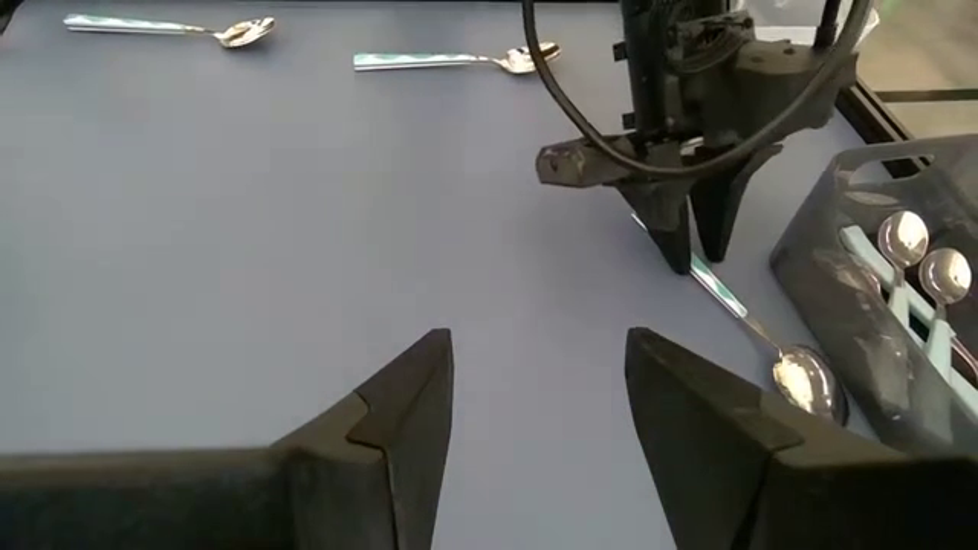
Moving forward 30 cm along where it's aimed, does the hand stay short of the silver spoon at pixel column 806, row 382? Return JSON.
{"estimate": false}
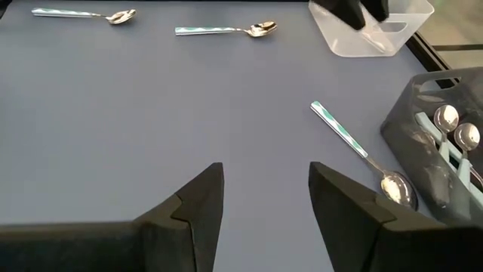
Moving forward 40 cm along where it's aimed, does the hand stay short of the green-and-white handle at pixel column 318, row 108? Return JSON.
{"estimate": false}
